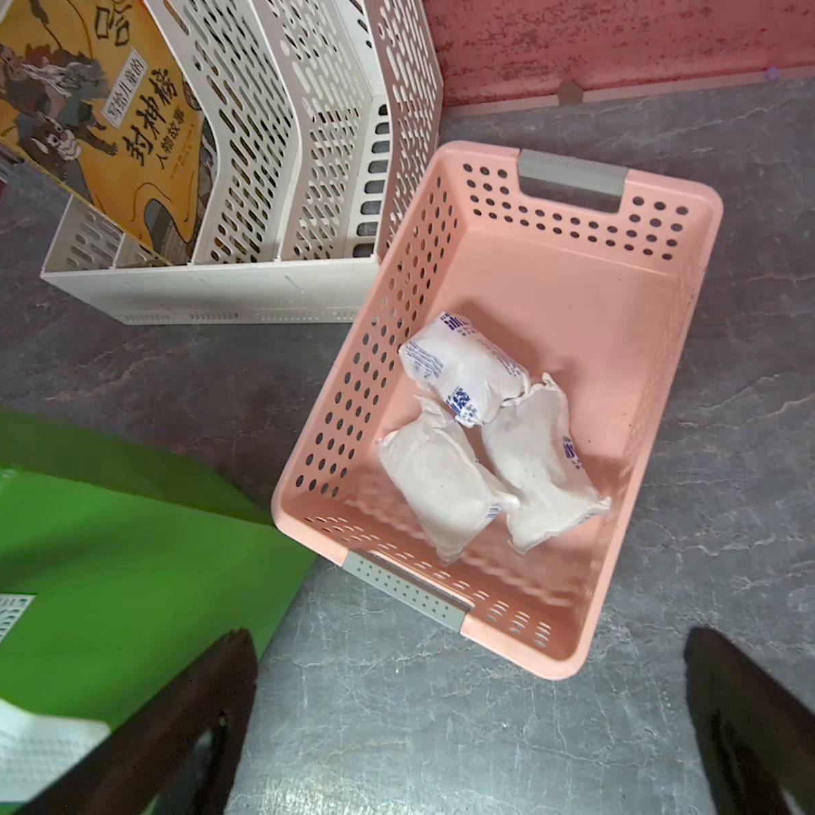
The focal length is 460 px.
Operator: The distance from the gripper fingertips to the white ice pack at column 454, row 363 is what?
Robot: ~10.1 in.
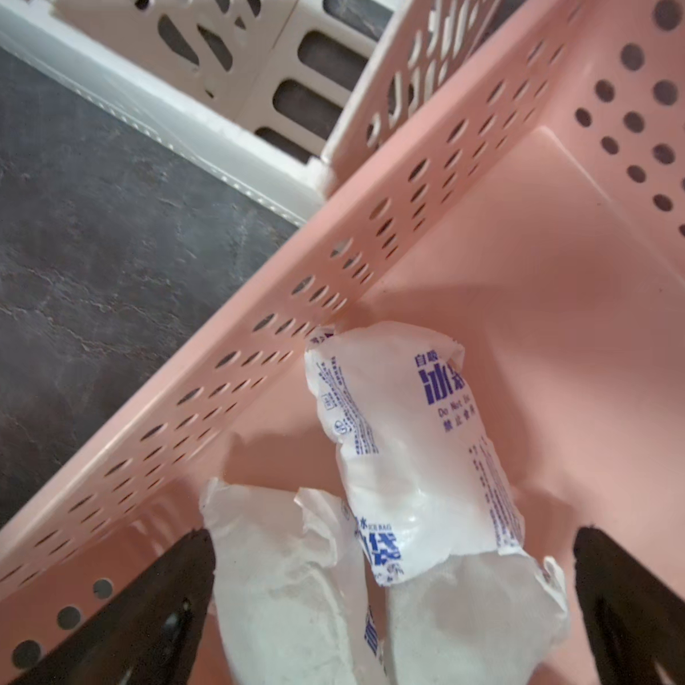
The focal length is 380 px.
Operator: The distance from the gripper fingertips to the white ice pack at column 426, row 483 is what?
Robot: ~1.4 in.
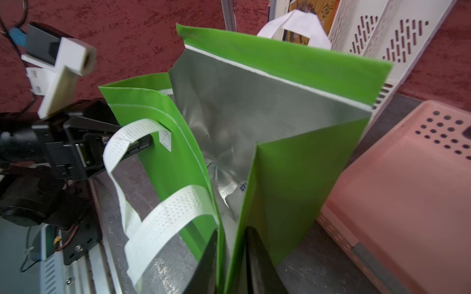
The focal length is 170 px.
Operator: The distance from the gripper fingertips to the white strap handle at column 174, row 218 is what?
Robot: ~1.6 in.
